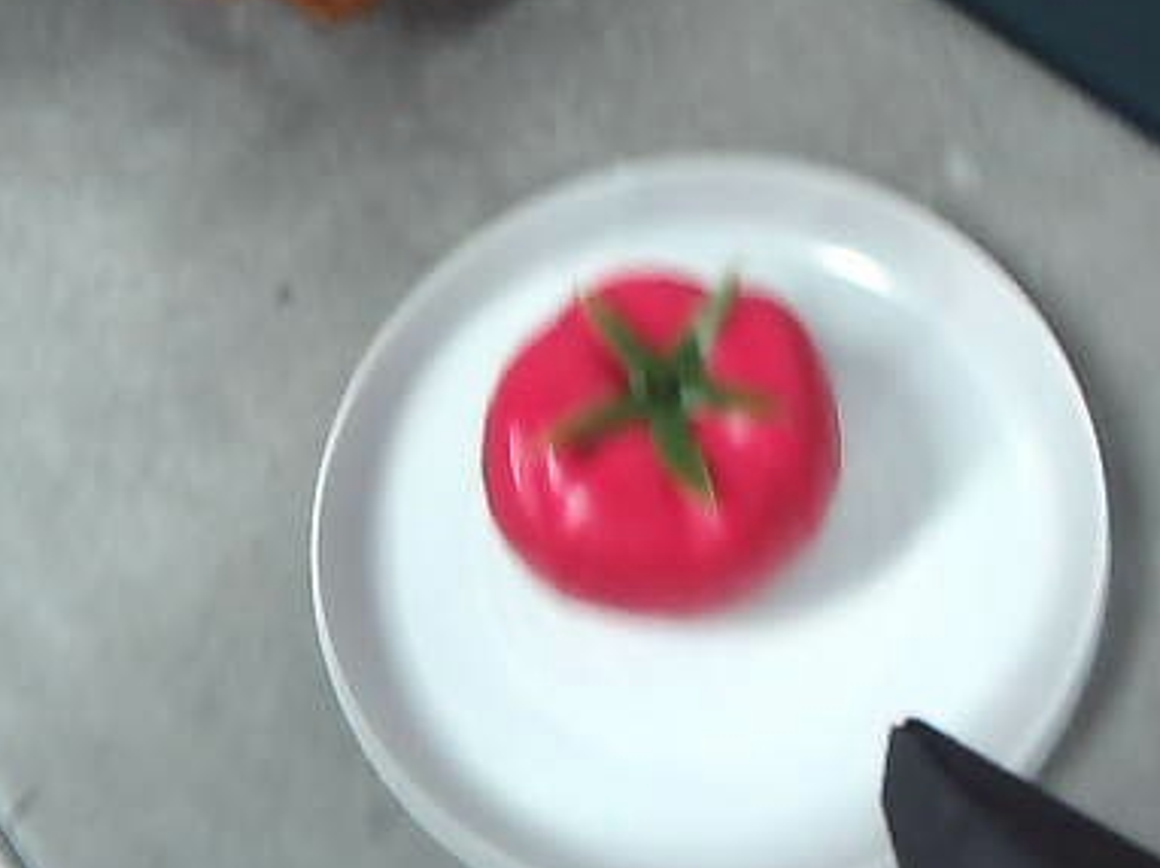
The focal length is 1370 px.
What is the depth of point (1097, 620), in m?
0.293
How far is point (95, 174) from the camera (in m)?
0.447
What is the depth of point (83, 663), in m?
0.384
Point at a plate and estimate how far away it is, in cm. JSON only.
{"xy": [663, 778], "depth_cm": 32.1}
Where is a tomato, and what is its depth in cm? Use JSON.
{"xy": [663, 435], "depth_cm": 29.8}
